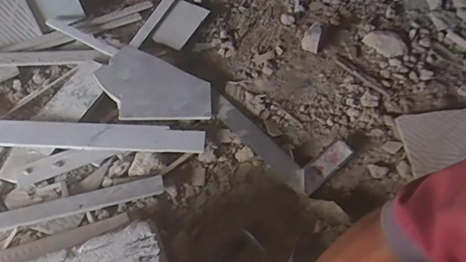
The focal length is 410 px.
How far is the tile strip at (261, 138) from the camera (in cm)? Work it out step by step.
Edge pixels: (212, 96), (303, 186)
True span ≈ 22.7 cm
Span in the image = √((303 − 212)² + (186 − 96)²) = 128 px
Distance = focal length × true span ÷ span in the image = 410 × 22.7 ÷ 128 = 72.7 cm
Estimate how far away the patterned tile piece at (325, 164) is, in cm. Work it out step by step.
Edge pixels: (304, 191), (351, 148)
True span ≈ 10.9 cm
Span in the image = √((351 − 304)² + (191 − 148)²) = 64 px
Distance = focal length × true span ÷ span in the image = 410 × 10.9 ÷ 64 = 69.8 cm
